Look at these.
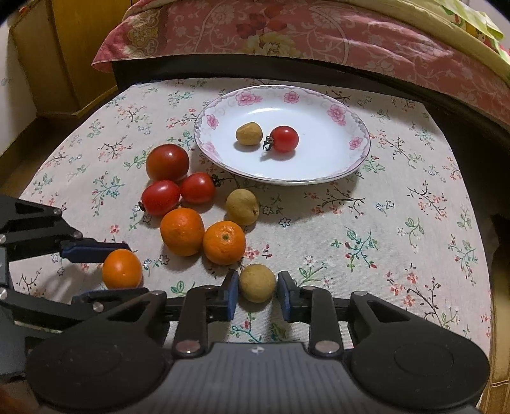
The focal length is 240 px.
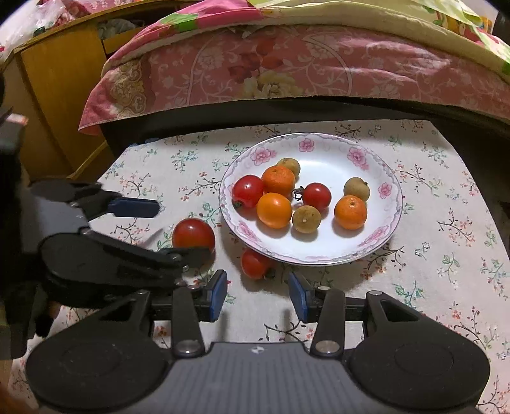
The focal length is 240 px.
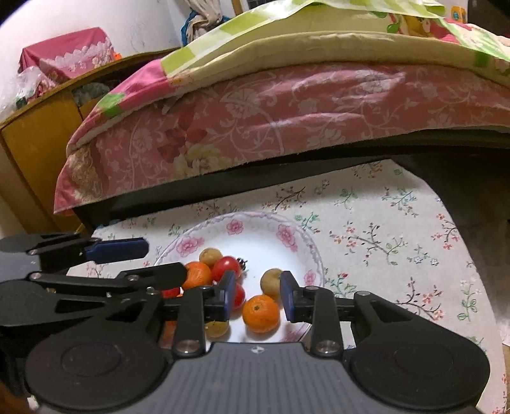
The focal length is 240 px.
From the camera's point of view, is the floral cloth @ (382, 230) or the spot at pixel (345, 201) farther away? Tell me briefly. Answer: Probably the spot at pixel (345, 201).
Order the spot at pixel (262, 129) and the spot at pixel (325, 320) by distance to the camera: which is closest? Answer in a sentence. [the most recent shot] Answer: It's the spot at pixel (325, 320).
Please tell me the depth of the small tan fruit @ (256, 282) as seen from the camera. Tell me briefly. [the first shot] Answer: 14.2 centimeters from the camera.
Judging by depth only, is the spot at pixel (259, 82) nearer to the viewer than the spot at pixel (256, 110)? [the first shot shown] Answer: No.
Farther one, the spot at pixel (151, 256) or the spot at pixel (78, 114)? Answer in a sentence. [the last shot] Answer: My answer is the spot at pixel (78, 114).
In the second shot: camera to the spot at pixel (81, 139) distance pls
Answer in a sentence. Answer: It's roughly 63.4 centimeters from the lens.
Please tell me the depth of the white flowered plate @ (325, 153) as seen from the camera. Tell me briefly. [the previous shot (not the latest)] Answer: 27.9 centimeters from the camera.
